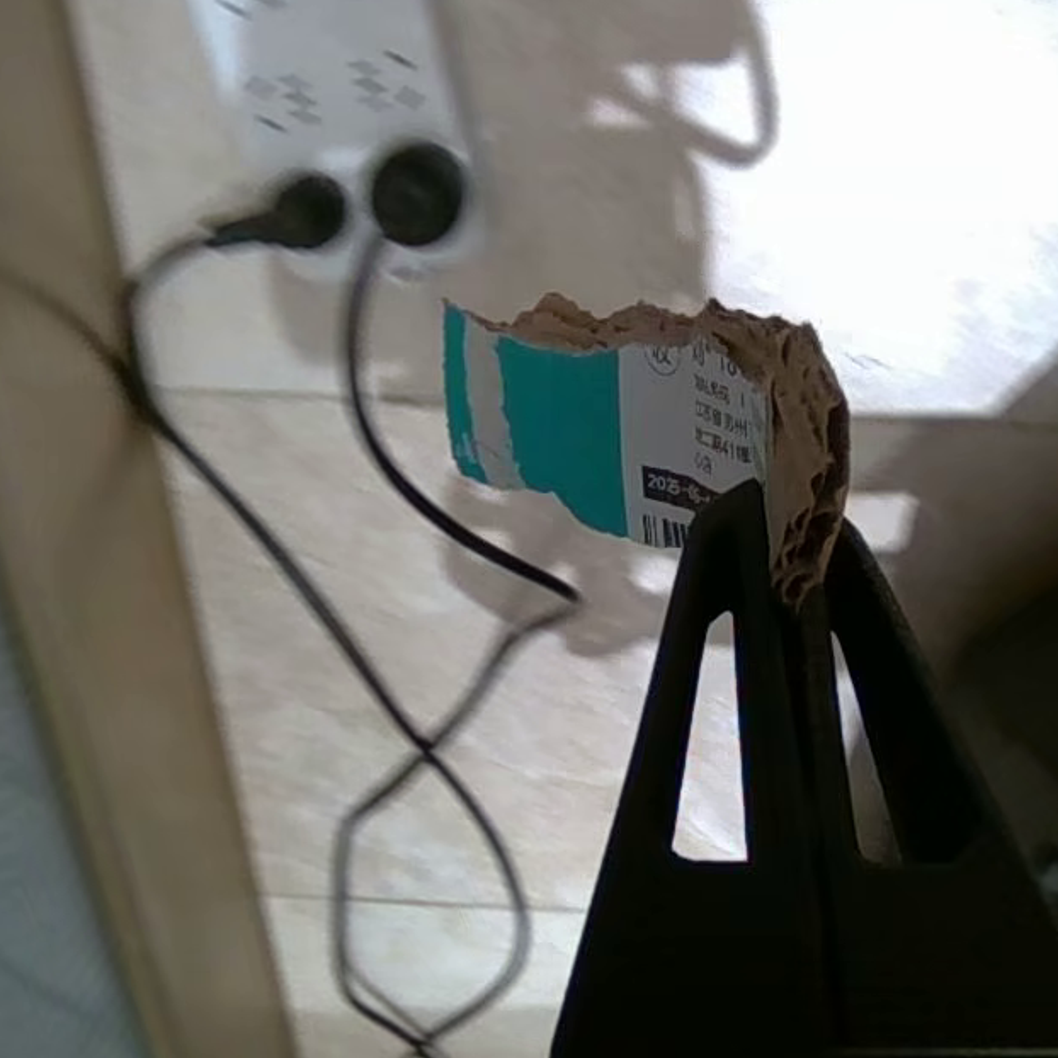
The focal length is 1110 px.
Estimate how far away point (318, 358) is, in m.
0.52
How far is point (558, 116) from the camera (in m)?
0.47
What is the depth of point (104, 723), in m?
0.52
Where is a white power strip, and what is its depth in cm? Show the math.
Location: (315, 14)
Opposite edges: (239, 121), (441, 50)
Apparent size = √((441 − 239)² + (121 − 50)²) = 214 px
True size ≈ 8.8 cm
Depth = focal length × true size / apparent size = 1110 × 8.8 / 214 = 45.6 cm
